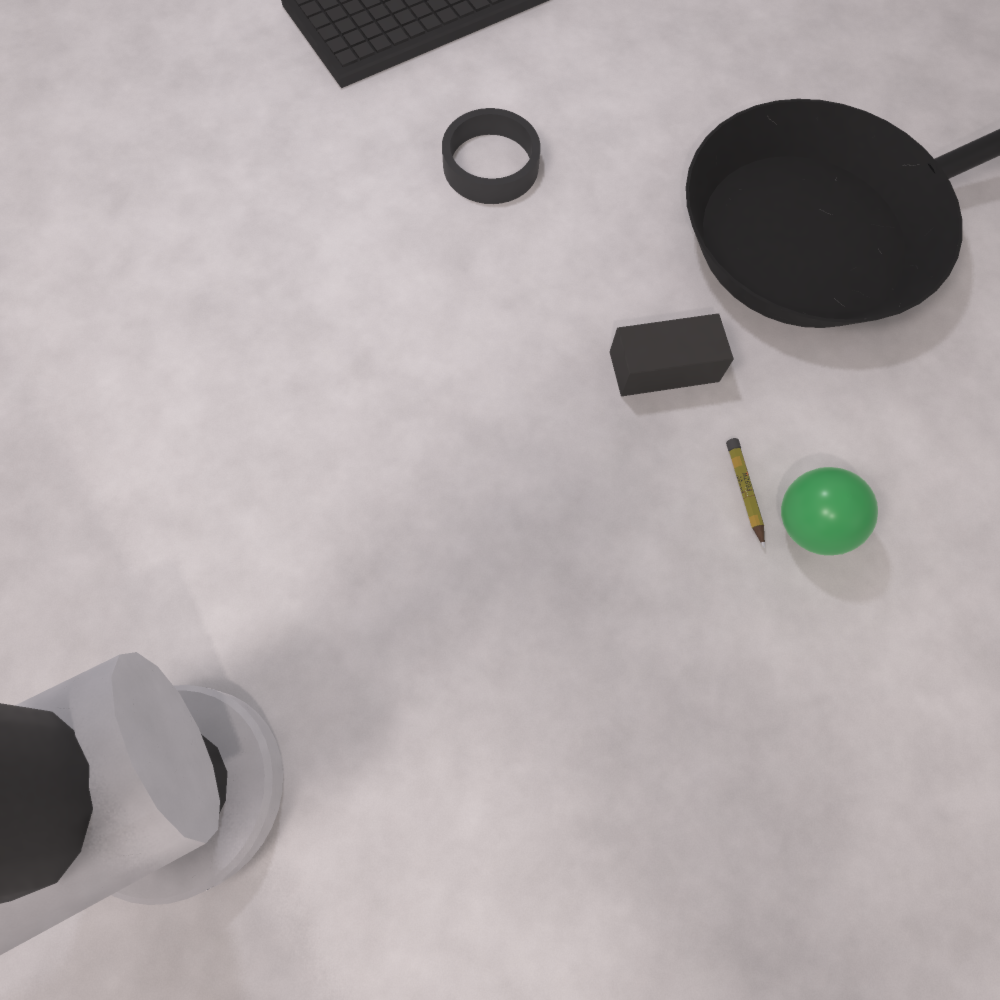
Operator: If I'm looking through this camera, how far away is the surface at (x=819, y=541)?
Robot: 531 mm
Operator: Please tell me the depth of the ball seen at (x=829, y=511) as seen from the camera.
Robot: 520 mm
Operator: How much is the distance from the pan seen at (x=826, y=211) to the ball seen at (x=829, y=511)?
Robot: 329 mm
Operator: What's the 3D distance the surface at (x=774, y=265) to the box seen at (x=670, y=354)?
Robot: 164 mm
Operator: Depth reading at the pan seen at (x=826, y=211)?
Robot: 683 mm
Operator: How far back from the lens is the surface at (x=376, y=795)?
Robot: 508 mm
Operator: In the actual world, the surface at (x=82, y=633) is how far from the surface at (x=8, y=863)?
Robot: 307 mm
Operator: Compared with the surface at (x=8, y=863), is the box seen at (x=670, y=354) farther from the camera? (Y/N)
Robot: Y
